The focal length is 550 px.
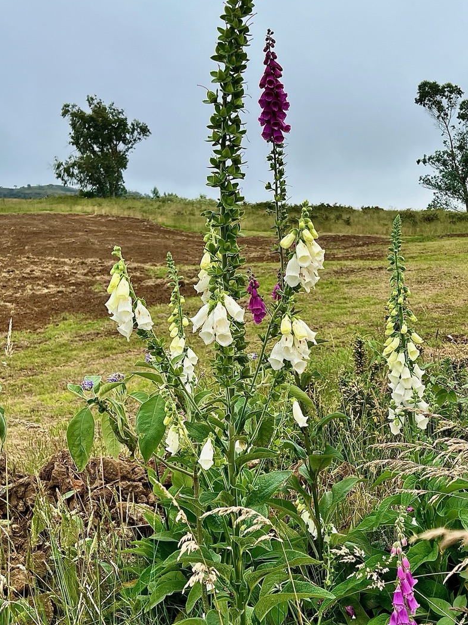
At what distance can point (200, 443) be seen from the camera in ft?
6.20

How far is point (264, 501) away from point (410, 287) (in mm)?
10609

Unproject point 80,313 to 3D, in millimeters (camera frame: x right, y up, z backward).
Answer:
(-3294, -29, -11841)

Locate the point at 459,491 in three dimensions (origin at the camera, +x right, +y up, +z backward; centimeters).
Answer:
(92, -73, -219)

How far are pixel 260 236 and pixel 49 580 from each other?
21.0 meters

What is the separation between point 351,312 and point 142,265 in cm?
832

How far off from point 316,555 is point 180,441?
3.08 feet

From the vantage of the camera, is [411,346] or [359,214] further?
[359,214]

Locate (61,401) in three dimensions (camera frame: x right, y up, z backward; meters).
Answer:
(-2.02, -1.05, -6.44)

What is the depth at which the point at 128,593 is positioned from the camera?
223cm

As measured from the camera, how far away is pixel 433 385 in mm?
3488

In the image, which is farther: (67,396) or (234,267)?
(67,396)

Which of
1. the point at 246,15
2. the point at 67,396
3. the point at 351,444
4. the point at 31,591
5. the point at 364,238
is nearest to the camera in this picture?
the point at 246,15

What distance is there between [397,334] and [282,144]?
1.08 m

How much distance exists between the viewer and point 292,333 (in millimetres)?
1668

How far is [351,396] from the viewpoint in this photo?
3850mm

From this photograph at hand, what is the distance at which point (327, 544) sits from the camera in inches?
81.5

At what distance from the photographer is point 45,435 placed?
477 cm

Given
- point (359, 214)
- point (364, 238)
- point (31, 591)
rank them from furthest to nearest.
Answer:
point (359, 214)
point (364, 238)
point (31, 591)

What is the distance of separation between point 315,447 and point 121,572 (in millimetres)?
1446

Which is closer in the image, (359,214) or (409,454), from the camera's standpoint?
(409,454)

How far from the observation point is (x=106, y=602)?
2.36m

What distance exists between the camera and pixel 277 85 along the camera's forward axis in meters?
2.22
